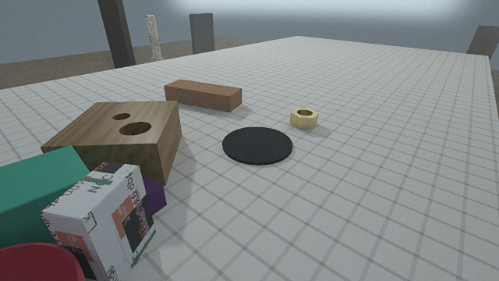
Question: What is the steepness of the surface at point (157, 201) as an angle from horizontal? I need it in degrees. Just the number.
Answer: 90

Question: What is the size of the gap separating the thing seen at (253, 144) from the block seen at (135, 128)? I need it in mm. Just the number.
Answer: 60

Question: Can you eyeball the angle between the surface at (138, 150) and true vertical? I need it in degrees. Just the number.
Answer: 0

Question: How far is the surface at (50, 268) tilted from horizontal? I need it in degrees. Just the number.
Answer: 69

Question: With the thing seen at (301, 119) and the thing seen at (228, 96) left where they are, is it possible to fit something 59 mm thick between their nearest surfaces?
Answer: yes

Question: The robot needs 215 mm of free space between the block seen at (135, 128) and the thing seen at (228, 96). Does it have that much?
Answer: no

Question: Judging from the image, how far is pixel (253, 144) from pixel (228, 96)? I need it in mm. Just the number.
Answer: 125

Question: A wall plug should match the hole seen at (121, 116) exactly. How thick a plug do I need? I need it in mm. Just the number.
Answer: 19

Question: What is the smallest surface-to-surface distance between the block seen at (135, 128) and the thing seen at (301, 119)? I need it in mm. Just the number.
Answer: 170

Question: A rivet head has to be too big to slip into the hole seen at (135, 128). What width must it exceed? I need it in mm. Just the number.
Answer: 32

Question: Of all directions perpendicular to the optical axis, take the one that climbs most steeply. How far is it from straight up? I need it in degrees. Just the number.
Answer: 30

